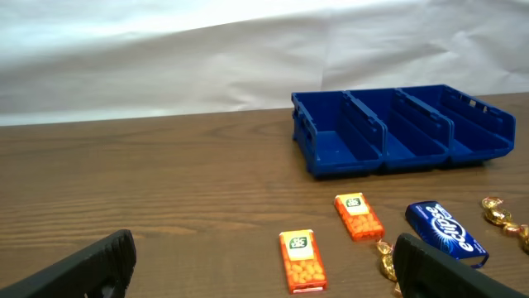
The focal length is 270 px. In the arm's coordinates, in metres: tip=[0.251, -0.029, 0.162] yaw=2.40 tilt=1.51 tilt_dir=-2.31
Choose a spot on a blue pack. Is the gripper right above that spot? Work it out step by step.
Blue pack: at (438, 228)
Spot straight below the gripper: below the picture
Error right in the picture ≈ 0.181 m
Error up in the picture ≈ 0.148 m
Picture right, in the arm's axes = (cos(yaw), sin(yaw)) = (cos(2.40), sin(2.40)) = (-0.737, 0.675)
Picture up, in the arm's axes = (-sin(yaw), cos(yaw)) = (-0.675, -0.737)
Move = error right × picture right + error up × picture up = 0.181 × (-0.737, 0.675) + 0.148 × (-0.675, -0.737) = (-0.233, 0.013) m
Goal = tip + move = (0.251, -0.029) + (-0.233, 0.013) = (0.018, -0.016) m
Distance to move = √((-0.233)² + 0.013²) = 0.233 m
Lined up (within 0.02 m)? 0.233 ≥ 0.02, so no
